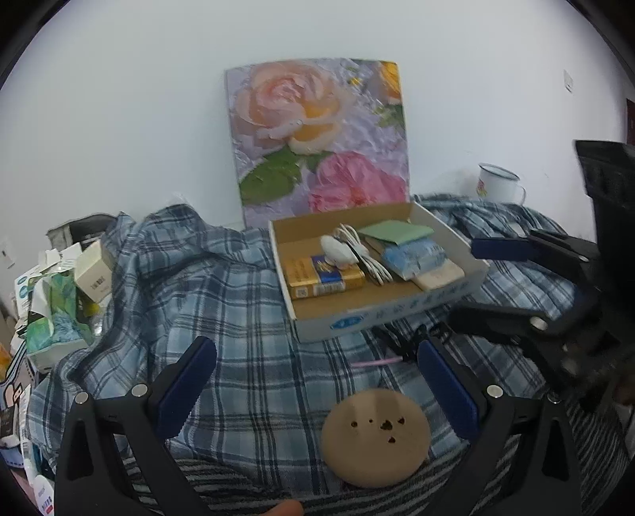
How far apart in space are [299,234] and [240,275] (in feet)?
0.346

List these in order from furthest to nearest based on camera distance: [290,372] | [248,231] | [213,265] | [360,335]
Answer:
[248,231], [213,265], [360,335], [290,372]

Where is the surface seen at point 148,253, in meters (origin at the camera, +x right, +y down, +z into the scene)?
(-0.214, -0.018, 0.256)

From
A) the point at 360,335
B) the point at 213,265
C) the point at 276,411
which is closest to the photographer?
the point at 276,411

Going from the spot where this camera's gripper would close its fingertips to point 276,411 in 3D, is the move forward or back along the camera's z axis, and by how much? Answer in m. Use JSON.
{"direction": "forward", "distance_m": 0.042}

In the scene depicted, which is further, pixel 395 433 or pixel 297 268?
pixel 297 268

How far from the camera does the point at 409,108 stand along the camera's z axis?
0.387 metres

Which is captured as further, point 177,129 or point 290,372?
point 177,129

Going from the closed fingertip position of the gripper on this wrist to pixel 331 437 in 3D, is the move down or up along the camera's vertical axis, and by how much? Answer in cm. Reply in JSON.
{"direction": "down", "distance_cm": 8.4}

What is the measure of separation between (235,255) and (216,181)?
173mm

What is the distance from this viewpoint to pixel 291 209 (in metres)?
0.390

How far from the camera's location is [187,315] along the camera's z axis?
0.748 feet

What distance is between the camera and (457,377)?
0.229ft

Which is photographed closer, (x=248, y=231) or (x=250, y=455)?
(x=250, y=455)

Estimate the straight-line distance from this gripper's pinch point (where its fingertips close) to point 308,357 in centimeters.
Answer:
8.9

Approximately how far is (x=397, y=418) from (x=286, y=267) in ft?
0.650

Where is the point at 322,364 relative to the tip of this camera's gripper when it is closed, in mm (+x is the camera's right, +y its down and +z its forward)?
(5, 50, 71)

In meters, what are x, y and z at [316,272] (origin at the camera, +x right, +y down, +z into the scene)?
(-0.001, 0.005, 0.273)

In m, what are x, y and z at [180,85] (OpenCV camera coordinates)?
(-0.230, -0.304, 0.274)

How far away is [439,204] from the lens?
38.9 centimetres

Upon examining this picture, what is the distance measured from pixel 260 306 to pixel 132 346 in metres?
0.155

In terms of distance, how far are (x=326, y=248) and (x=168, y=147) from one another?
13.24 inches

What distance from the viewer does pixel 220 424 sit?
0.164m

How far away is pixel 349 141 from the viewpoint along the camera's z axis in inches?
14.19

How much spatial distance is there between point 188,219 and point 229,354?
24.0 centimetres

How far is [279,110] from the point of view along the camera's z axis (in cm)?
32.3

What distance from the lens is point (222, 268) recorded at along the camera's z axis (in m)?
0.305
